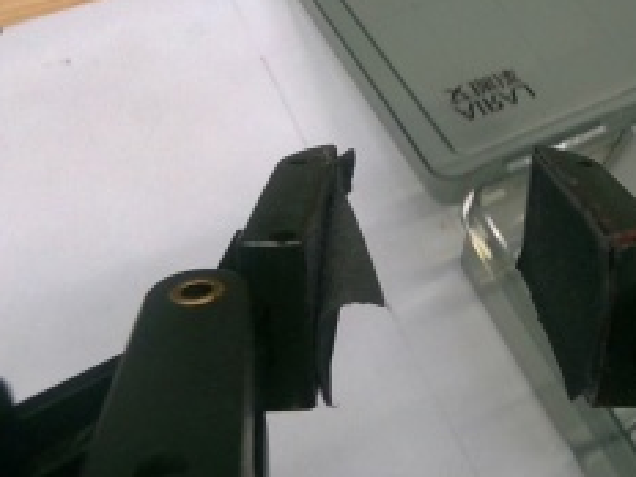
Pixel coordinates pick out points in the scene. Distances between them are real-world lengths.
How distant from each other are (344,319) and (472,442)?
0.050 m

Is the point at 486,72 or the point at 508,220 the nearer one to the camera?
the point at 508,220

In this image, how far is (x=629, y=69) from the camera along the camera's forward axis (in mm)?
204

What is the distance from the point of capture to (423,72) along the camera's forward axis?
0.685ft

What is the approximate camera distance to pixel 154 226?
7.56 inches

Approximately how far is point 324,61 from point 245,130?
3.9 centimetres

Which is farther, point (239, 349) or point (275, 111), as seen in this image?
point (275, 111)

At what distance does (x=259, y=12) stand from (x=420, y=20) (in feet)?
0.199

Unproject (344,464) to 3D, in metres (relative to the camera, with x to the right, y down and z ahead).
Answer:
(0.007, 0.060, 0.157)

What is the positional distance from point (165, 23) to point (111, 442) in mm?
199

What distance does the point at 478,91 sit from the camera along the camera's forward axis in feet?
0.600

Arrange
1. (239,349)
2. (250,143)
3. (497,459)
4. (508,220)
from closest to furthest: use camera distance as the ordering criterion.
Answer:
(239,349), (497,459), (508,220), (250,143)

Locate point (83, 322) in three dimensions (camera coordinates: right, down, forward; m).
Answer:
(-0.066, 0.024, 0.180)

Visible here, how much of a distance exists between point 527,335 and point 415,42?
0.115 metres

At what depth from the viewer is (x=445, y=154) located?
0.567ft

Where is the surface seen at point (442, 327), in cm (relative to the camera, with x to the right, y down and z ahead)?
(3.7, 2.6, 17.1)

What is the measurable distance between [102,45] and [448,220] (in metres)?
0.139

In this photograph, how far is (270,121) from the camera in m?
0.205

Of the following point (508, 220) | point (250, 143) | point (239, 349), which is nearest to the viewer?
point (239, 349)

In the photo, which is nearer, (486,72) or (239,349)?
(239,349)

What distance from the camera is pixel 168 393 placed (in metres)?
0.063

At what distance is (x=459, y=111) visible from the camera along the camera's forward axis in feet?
0.592

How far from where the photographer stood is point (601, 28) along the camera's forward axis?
21.4cm
